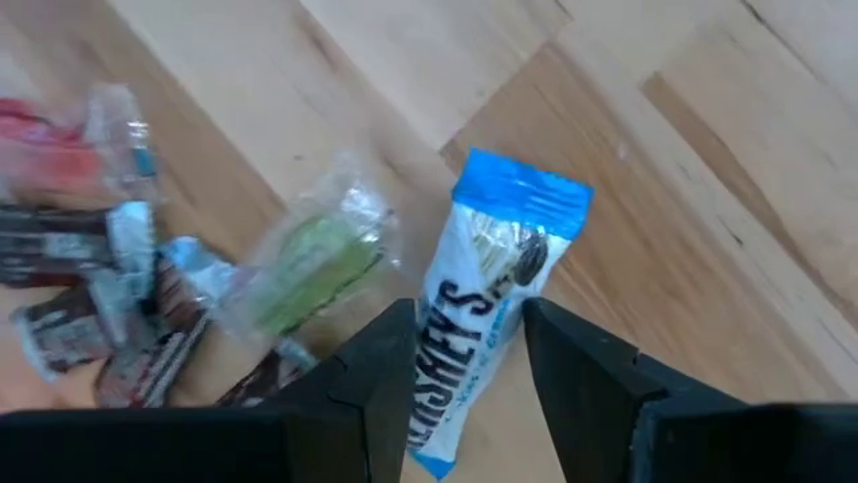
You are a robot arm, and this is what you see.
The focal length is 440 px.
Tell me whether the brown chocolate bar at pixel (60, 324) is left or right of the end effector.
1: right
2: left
2
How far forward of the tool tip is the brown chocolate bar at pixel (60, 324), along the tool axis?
25 millimetres
